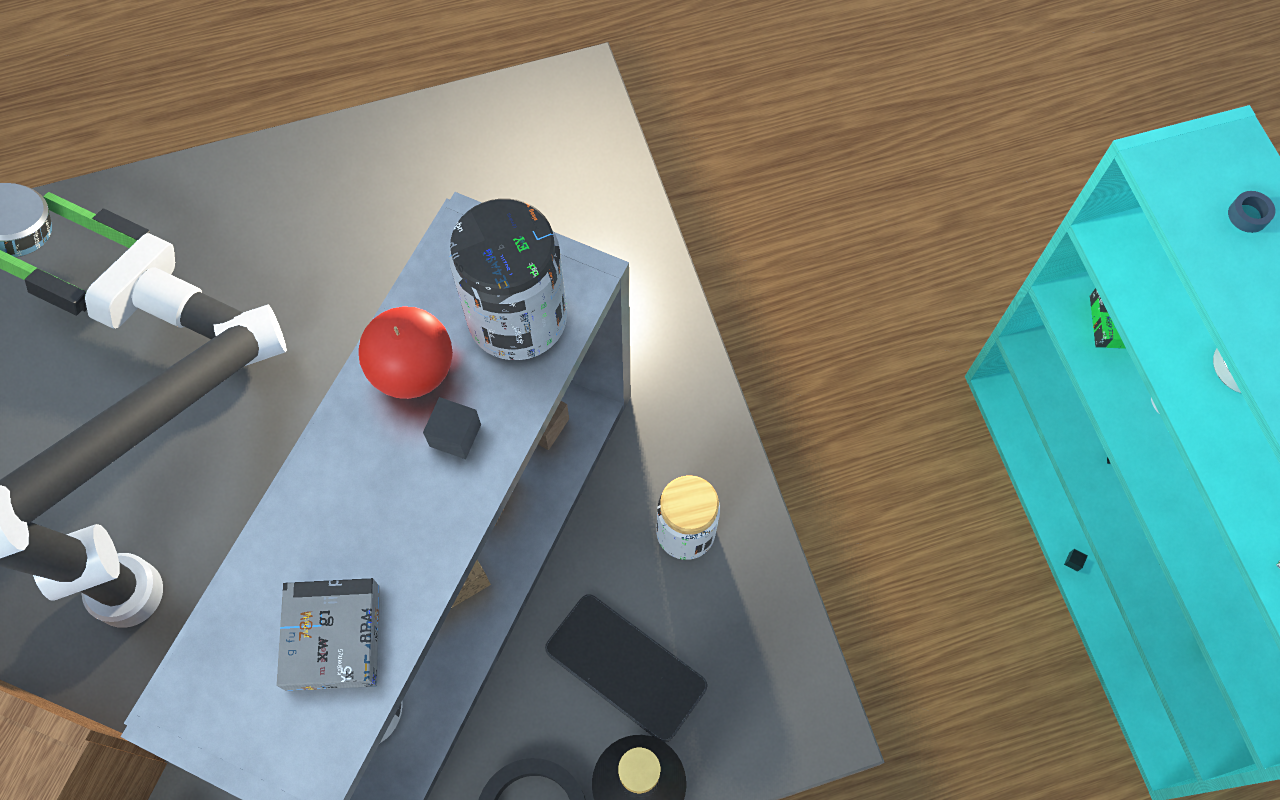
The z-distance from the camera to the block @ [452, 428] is 0.910m.
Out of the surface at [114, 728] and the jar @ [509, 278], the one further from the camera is the surface at [114, 728].
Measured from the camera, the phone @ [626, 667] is 1.153m away.
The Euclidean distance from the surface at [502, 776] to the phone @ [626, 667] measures 0.156m.
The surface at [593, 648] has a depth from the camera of 1.160m.
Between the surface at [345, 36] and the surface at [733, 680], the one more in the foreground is the surface at [733, 680].
